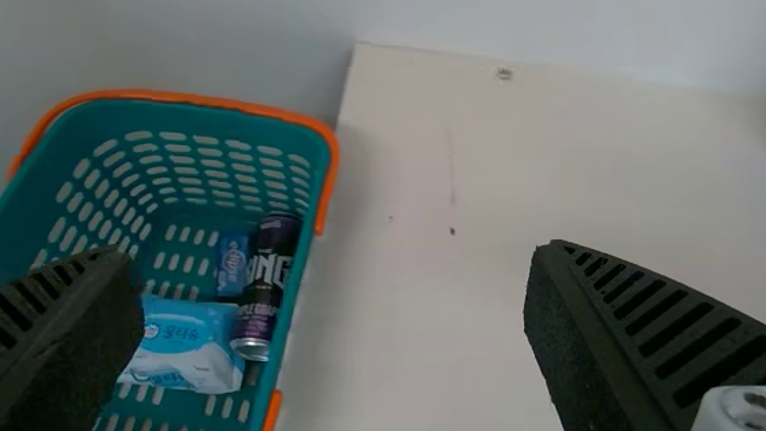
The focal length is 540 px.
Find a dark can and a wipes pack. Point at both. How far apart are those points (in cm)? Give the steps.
Dark can: at (275, 244), depth ≈ 57.3 cm
Wipes pack: at (183, 353), depth ≈ 52.4 cm
Offset in the image plane ≈ 13.3 cm
Depth offset = 57.3 − 52.4 = 4.9 cm
Distance = √(offset in the image plane² + depth offset²) = √(13.3² + 4.9²) = 14.2 cm
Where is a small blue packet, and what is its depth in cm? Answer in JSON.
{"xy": [231, 257], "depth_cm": 59.8}
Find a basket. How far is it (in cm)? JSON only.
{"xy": [147, 173], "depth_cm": 58.4}
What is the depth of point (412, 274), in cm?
47.5
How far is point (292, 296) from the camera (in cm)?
39.3
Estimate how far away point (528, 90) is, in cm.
57.8
